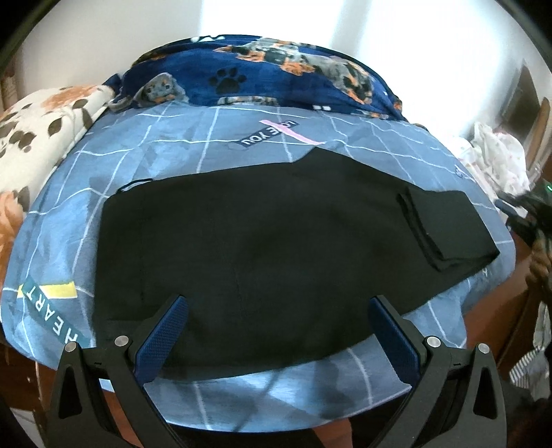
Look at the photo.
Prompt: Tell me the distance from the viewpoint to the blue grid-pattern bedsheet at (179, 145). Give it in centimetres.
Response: Approximately 28.2 cm.

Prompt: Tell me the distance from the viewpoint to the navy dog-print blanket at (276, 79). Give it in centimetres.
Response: Approximately 37.5 cm.

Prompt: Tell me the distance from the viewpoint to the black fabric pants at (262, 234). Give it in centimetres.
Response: Approximately 18.8 cm.

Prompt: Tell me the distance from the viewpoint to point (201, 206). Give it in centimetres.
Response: Approximately 19.2 cm.

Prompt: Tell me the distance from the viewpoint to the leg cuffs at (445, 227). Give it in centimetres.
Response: Approximately 25.4 cm.

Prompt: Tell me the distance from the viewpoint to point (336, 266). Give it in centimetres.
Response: Approximately 18.4 cm.

